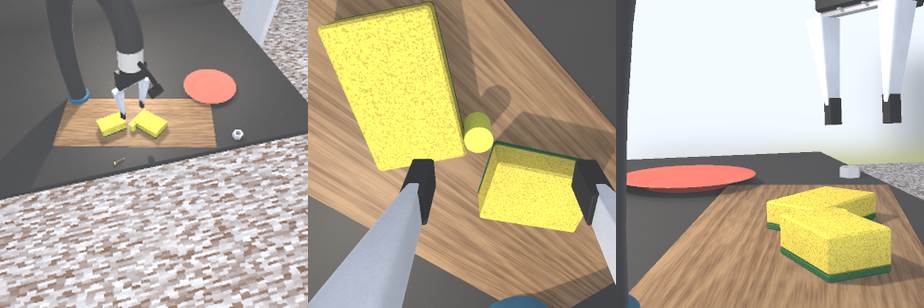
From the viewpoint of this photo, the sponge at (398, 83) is 221 millimetres away.
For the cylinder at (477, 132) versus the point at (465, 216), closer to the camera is the cylinder at (477, 132).
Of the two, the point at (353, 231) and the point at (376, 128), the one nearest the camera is the point at (376, 128).
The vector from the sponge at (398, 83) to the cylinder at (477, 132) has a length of 70 millimetres.
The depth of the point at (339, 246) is 351 millimetres.
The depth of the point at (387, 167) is 258 millimetres.
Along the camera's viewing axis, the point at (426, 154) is 251 millimetres out.
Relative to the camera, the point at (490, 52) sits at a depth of 239 millimetres.
